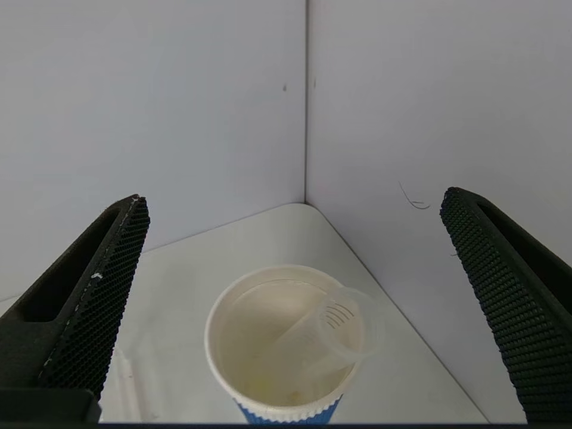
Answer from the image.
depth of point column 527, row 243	98mm
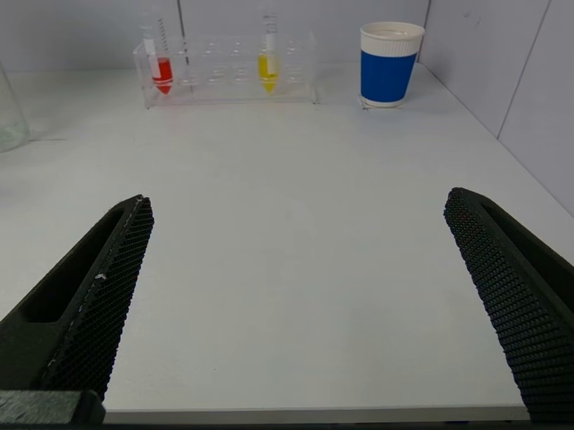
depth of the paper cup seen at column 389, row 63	481mm
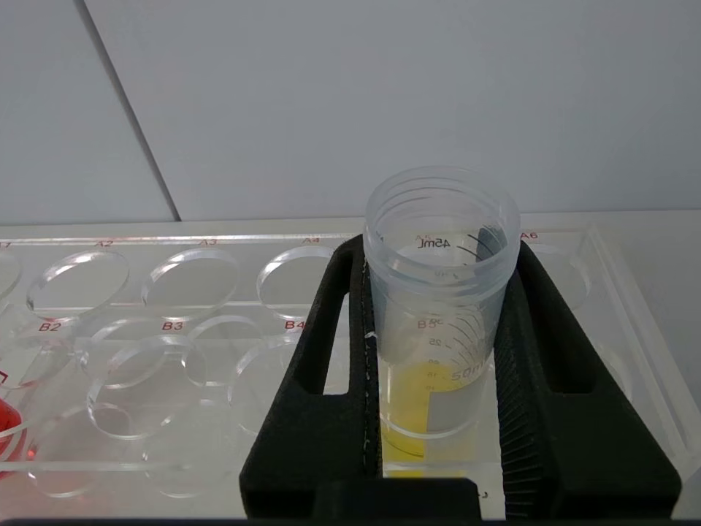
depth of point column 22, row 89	244mm
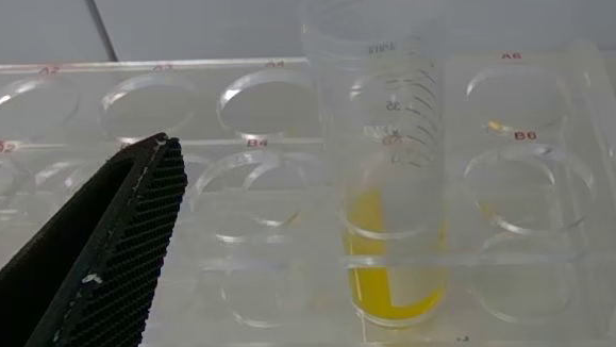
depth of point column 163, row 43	345mm
